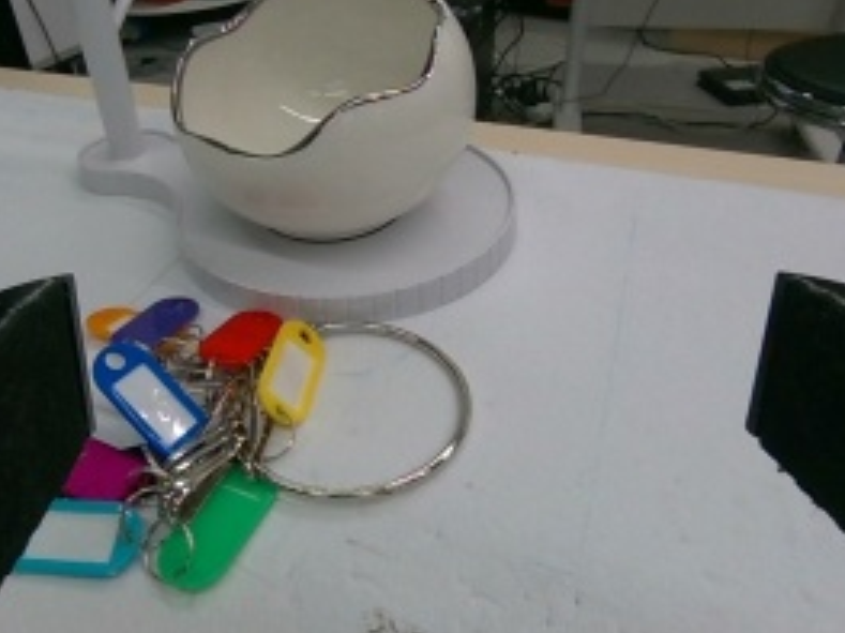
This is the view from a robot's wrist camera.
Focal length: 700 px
(1) Measure the straight-line distance from the egg-shaped white bowl at x=326, y=88 to the pink tag at x=104, y=473. In cm, please. Roughly is fine.
Solution: 22
(2) open gripper how much for the egg-shaped white bowl at x=326, y=88? In cm, please. Roughly is fine.
Solution: 12
(3) What distance is the pink tag at x=104, y=473 from the camera at? In cm, please. Roughly is fine.
Solution: 23
(4) What distance separates the egg-shaped white bowl at x=326, y=88 from the camera? In cm, please. Roughly is fine.
Solution: 36
